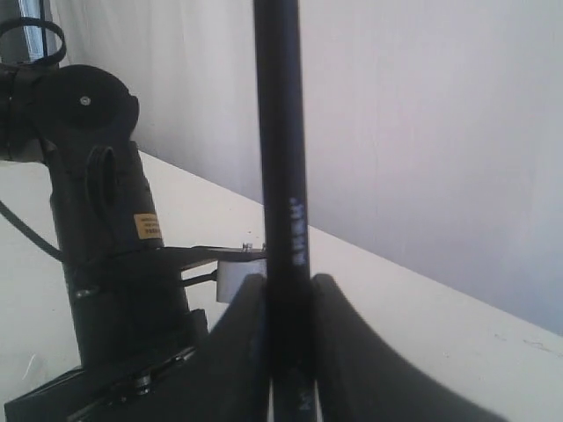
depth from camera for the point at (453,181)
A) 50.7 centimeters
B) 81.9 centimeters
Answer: A)
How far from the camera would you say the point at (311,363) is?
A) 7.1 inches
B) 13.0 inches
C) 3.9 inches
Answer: C)
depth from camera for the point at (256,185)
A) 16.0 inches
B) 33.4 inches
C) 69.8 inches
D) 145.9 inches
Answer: B)
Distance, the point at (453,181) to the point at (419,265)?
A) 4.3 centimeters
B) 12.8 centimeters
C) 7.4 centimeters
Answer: B)
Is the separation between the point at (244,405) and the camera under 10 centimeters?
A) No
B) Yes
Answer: B)
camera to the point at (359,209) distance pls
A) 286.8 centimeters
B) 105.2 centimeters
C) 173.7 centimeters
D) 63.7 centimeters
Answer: D)
